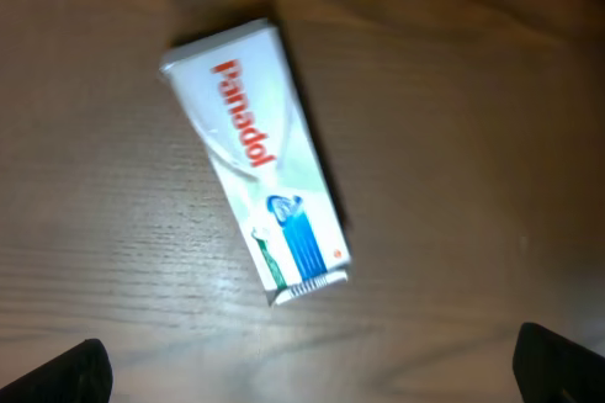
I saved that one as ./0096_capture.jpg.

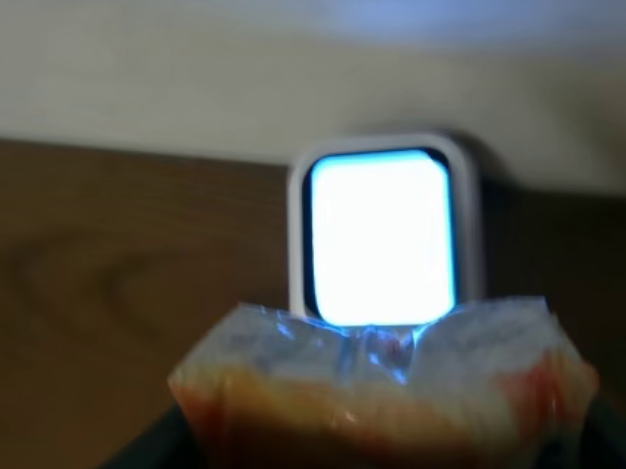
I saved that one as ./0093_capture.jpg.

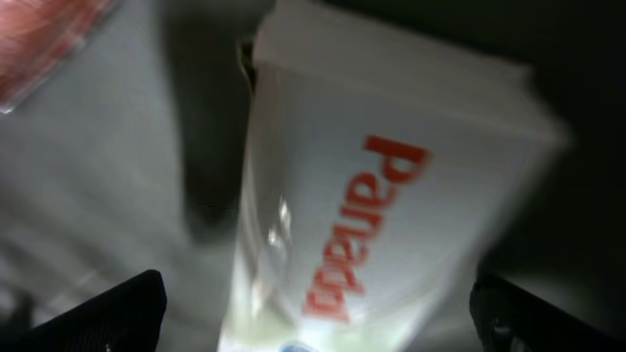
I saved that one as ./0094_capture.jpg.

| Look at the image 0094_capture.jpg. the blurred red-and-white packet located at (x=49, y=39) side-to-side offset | Left by 4.7 cm. |
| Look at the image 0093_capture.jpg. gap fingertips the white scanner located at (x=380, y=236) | 12.5 cm. |
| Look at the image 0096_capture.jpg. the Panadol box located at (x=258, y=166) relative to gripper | Left by 2.2 cm, up by 1.6 cm, forward by 11.0 cm. |
